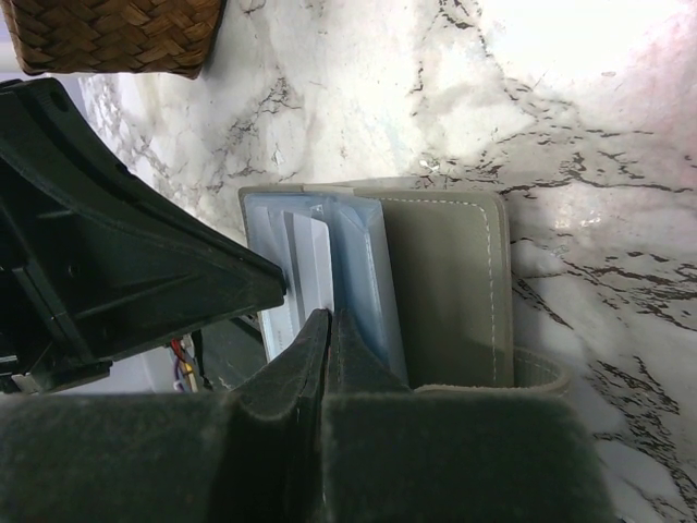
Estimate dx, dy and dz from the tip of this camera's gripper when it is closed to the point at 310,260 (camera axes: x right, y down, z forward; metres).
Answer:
(-0.009, -0.021, 0.013)

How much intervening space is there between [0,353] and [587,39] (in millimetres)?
194

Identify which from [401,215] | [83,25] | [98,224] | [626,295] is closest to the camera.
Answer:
[626,295]

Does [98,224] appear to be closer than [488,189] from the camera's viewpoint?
No

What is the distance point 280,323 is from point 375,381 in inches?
5.12

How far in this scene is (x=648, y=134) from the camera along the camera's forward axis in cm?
8.0

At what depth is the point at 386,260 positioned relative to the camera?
0.426 feet

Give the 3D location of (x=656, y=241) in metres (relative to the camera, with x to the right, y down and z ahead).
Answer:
(0.060, -0.004, 0.083)

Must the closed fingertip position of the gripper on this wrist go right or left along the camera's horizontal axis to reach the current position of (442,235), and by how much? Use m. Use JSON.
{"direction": "right", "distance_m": 0.032}

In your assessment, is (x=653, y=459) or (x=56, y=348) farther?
(x=56, y=348)

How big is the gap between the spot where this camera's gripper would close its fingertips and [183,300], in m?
0.069

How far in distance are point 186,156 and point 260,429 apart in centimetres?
28.5

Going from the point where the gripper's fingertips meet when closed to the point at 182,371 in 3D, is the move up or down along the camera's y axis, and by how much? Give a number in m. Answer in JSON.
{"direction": "down", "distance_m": 0.101}

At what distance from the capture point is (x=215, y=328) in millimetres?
350

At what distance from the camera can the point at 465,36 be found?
0.104 meters

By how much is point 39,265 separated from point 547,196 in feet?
0.523

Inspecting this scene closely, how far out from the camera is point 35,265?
0.144 m

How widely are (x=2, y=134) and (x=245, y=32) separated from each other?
10.5 centimetres

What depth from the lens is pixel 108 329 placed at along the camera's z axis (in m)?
0.172

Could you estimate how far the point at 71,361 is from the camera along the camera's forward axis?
166 mm

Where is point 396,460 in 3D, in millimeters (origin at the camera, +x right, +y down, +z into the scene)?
(3, 14, 30)

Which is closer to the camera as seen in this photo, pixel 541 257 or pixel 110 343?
pixel 541 257

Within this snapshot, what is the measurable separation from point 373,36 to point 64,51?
0.470 feet

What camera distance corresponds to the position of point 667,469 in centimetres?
9.3

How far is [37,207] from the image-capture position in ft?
0.467

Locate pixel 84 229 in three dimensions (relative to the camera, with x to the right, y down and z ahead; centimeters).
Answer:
(-9.6, -1.2, 15.2)

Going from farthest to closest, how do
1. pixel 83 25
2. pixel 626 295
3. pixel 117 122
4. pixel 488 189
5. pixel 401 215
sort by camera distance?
pixel 117 122 > pixel 83 25 > pixel 401 215 > pixel 488 189 > pixel 626 295
